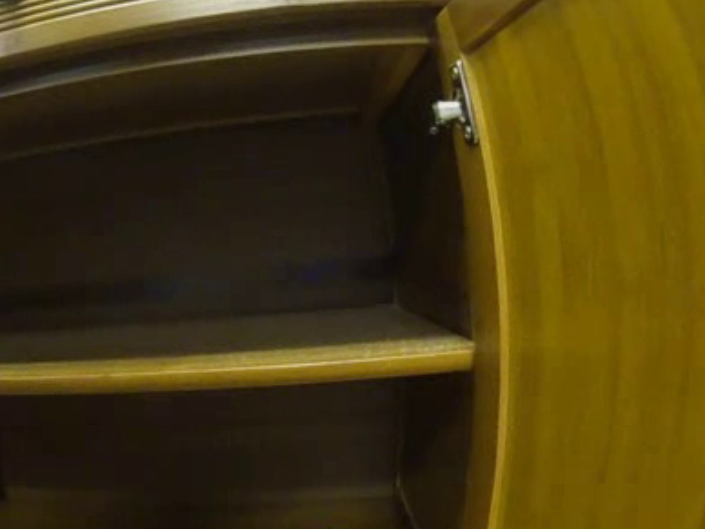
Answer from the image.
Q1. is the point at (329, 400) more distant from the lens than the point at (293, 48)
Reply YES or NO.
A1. YES

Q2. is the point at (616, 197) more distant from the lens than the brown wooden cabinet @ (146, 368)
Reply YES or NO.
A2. NO

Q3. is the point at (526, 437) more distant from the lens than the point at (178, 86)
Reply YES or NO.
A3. NO

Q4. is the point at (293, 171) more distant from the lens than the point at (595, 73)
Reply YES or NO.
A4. YES

